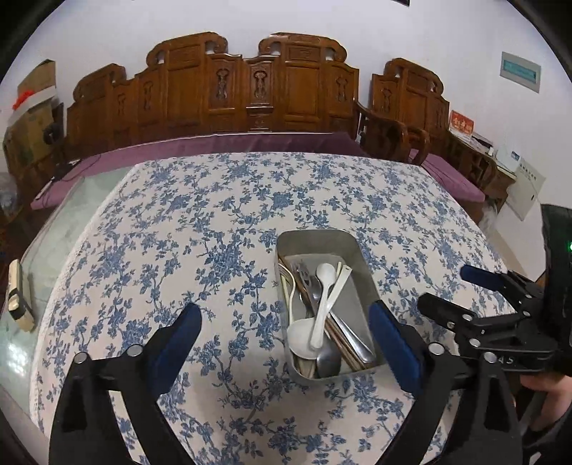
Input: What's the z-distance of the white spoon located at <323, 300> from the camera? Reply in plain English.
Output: The range from the camera to the white spoon located at <323, 300> is 274 millimeters.
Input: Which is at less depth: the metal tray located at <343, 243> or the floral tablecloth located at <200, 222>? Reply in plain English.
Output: Comparing the metal tray located at <343, 243> and the floral tablecloth located at <200, 222>, the smaller distance from the camera belongs to the metal tray.
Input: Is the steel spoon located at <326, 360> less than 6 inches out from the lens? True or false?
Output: false
